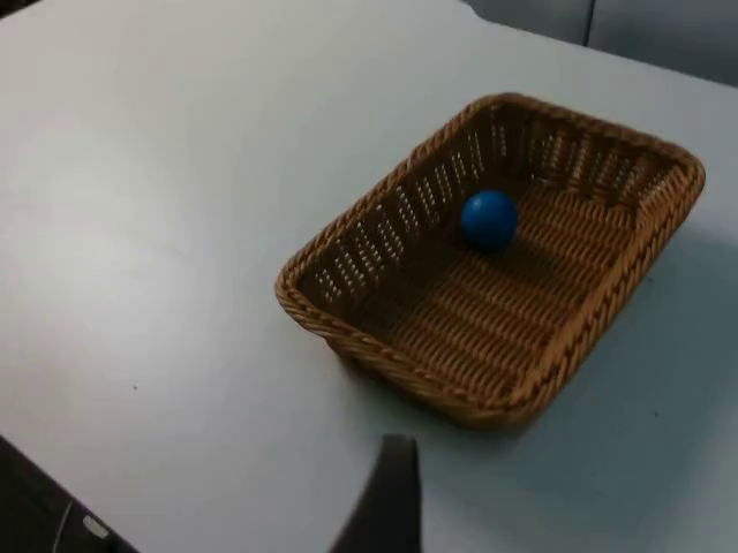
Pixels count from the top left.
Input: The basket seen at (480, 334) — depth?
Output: ~489 millimetres.
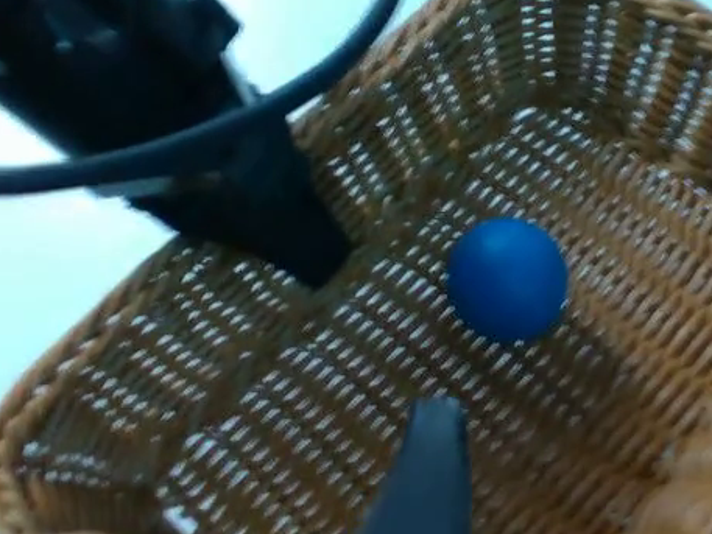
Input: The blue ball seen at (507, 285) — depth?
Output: ~359 millimetres.
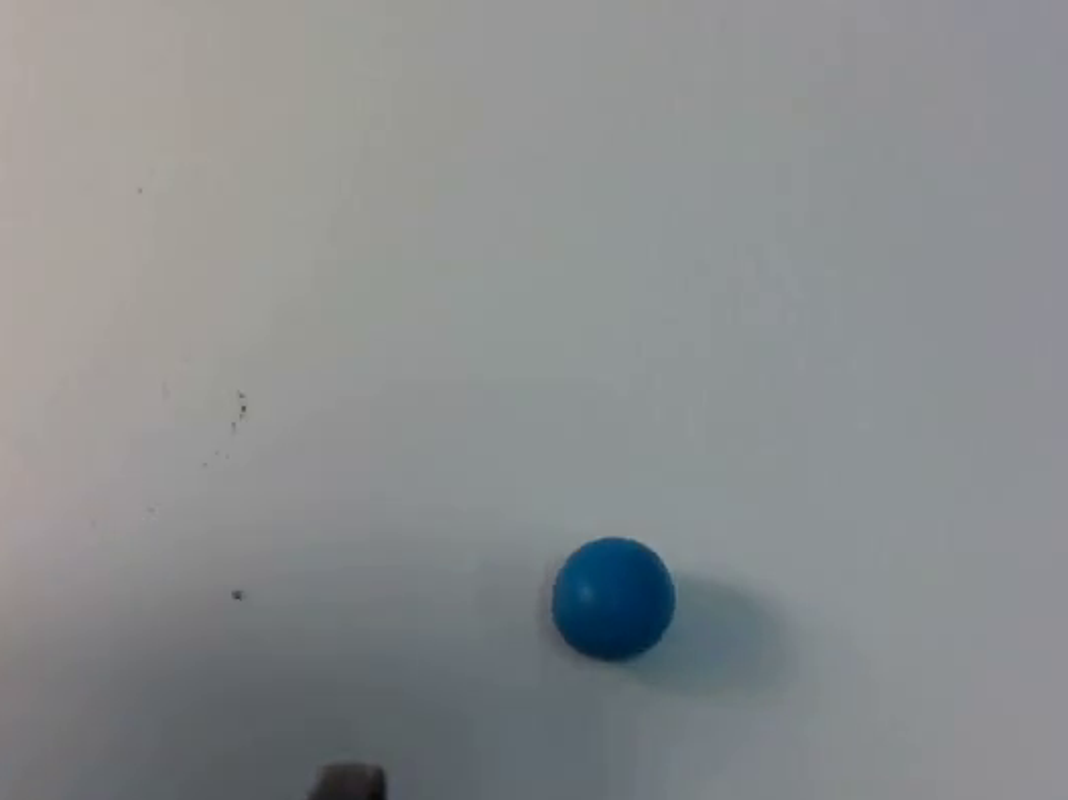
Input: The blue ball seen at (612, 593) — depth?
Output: ~422 millimetres.
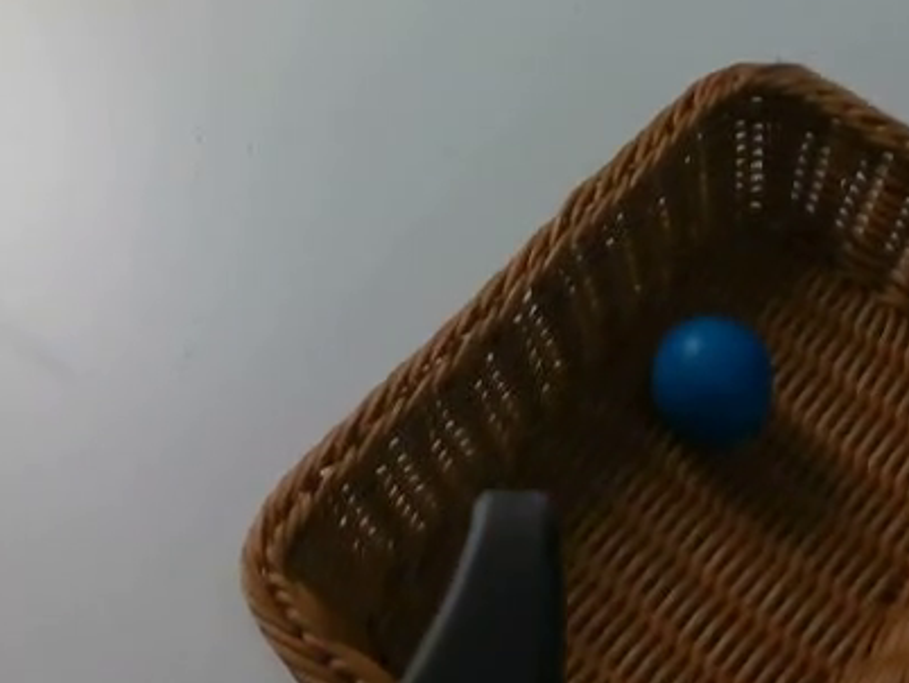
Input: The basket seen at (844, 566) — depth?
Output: ~478 millimetres.
